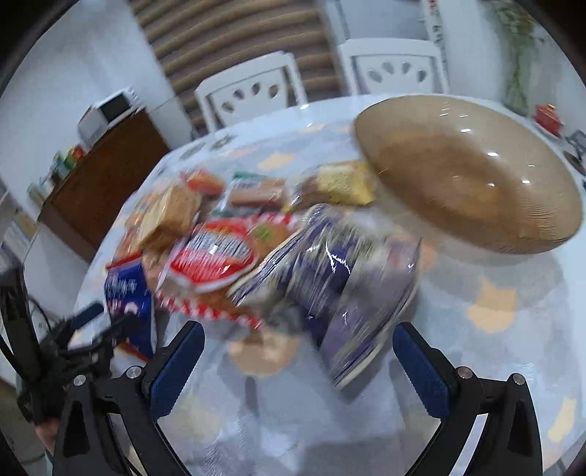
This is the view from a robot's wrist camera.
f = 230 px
farther from viewpoint pixel [121, 239] vs pixel [299, 300] ... pixel [121, 239]
depth to pixel [262, 347] (cm) ... 17
est. distance pixel [299, 300] to pixel [247, 77] (cm) ... 80
range to pixel [465, 259] (cm) ... 16
